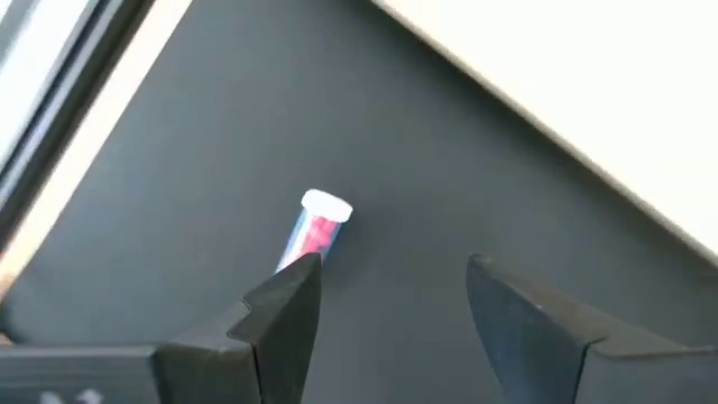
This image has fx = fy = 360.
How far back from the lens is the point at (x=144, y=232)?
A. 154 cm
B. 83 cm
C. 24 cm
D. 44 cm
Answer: C. 24 cm
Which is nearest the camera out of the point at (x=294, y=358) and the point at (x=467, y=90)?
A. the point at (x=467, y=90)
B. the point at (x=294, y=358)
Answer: B. the point at (x=294, y=358)
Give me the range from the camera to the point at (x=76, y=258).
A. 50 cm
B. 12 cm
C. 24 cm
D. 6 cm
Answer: C. 24 cm
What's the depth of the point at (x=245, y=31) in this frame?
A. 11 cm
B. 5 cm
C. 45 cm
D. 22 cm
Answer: D. 22 cm
